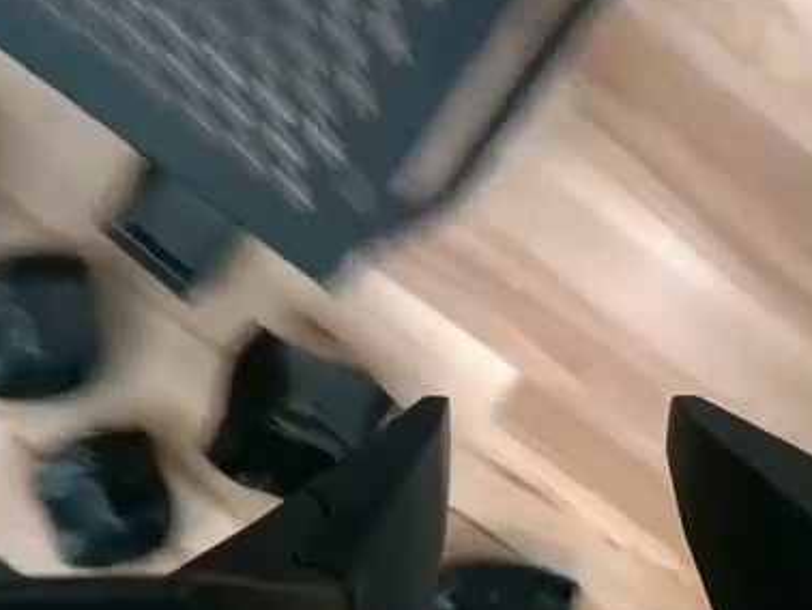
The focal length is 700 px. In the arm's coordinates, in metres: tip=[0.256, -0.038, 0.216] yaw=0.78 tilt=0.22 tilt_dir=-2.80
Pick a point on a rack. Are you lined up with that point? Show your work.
Rack: at (286, 78)
Where the gripper would land: (627, 217)
Error right in the picture ≈ -0.083 m
Error up in the picture ≈ 0.055 m
Picture right, in the arm's axes = (cos(yaw), sin(yaw)) = (cos(0.78), sin(0.78)) = (0.711, 0.703)
Picture up, in the arm's axes = (-sin(yaw), cos(yaw)) = (-0.703, 0.711)
Move = error right × picture right + error up × picture up = -0.083 × (0.711, 0.703) + 0.055 × (-0.703, 0.711) = (-0.098, -0.019) m
New position = tip + move = (0.256, -0.038) + (-0.098, -0.019) = (0.158, -0.057) m
Length of the move = √((-0.098)² + (-0.019)²) = 0.100 m
Lined up (within 0.02 m)? 0.100 ≥ 0.02, so no
